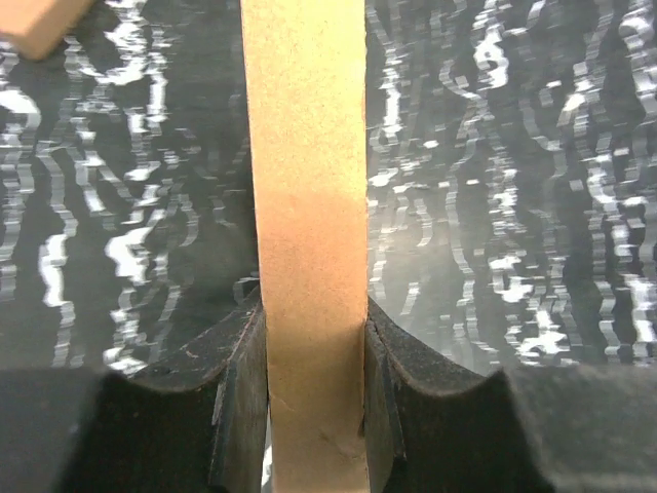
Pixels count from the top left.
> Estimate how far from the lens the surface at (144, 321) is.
300 mm
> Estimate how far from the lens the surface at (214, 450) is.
68 mm
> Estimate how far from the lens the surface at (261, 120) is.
108 mm
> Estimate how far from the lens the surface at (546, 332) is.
352 mm
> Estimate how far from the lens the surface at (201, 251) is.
310 mm
